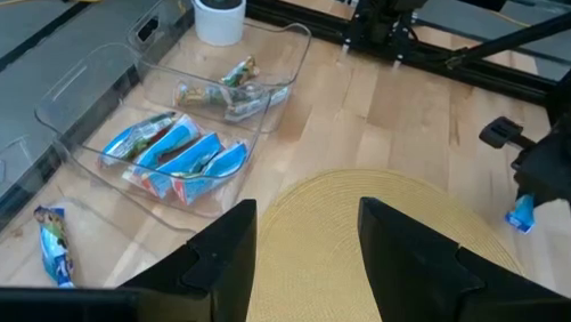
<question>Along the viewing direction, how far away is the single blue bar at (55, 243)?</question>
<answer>384mm</answer>
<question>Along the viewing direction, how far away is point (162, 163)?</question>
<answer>485mm</answer>
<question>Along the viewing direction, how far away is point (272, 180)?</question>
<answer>526mm</answer>
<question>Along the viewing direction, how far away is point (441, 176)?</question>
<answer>587mm</answer>
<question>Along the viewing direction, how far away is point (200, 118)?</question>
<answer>572mm</answer>
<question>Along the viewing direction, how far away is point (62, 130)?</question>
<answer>487mm</answer>
